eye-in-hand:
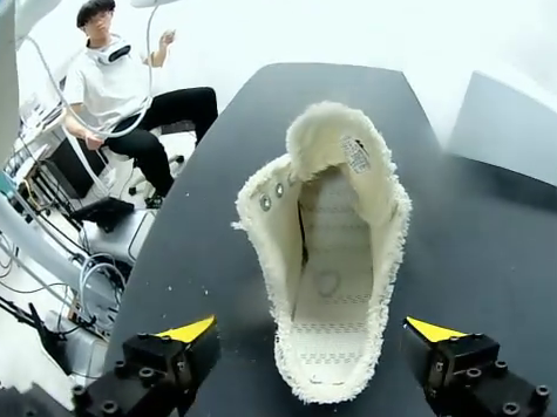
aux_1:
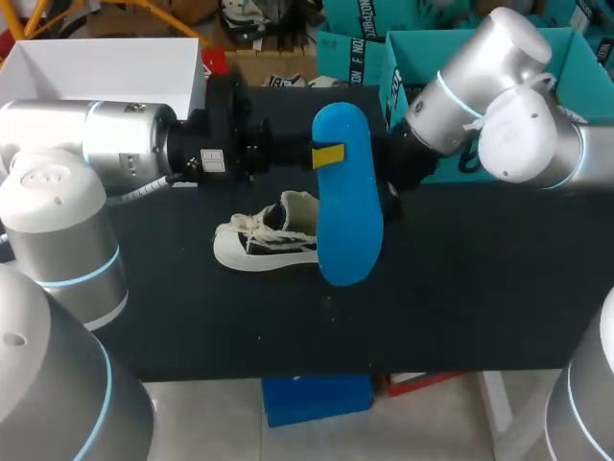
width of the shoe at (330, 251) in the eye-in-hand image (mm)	89
